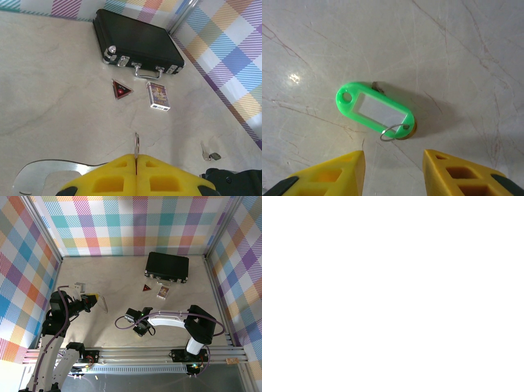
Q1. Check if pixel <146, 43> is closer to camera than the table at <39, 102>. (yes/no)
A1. No.

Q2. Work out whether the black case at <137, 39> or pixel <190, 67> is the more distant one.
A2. Pixel <190, 67>.

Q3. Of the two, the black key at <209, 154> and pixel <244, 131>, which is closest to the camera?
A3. The black key at <209, 154>.

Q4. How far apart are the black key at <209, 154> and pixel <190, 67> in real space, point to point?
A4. Roughly 40.6 centimetres.

